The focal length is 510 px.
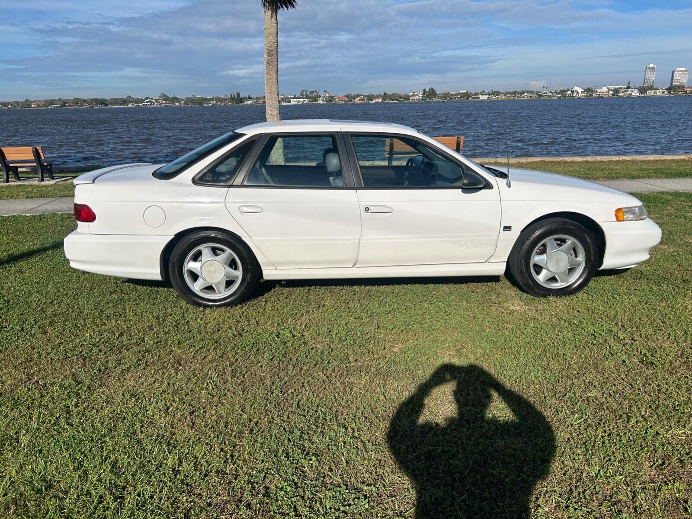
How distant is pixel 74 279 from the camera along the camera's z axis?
17.4ft

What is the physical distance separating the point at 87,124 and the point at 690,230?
73.7m

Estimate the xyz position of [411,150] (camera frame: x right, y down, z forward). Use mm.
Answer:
(633, -1063, 4957)

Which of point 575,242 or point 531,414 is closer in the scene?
point 531,414

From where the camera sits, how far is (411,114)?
248ft

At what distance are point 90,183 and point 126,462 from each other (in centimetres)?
272

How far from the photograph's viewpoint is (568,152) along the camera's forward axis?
2273cm

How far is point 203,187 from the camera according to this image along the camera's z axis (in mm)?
4379

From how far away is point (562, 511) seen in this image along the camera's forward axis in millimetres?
2354

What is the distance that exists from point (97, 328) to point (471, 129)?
36.2 meters

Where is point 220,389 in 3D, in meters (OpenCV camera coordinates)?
(-0.81, 0.84, 3.31)

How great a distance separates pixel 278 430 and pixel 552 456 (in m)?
1.48

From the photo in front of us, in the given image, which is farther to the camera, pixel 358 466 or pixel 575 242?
pixel 575 242

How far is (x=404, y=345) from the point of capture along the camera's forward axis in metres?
3.85

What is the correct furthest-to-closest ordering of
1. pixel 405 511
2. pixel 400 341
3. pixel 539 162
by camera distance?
pixel 539 162
pixel 400 341
pixel 405 511

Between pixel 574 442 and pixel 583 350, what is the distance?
1125 mm

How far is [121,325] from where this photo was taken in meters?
4.22

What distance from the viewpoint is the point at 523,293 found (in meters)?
4.87

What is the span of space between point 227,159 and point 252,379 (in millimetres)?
2040

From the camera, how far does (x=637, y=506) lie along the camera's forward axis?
2371mm

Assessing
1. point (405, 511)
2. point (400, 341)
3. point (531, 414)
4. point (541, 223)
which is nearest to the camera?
point (405, 511)

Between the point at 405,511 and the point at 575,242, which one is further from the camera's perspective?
the point at 575,242

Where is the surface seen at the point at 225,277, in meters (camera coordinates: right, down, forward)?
(-1.06, 0.16, 4.50)
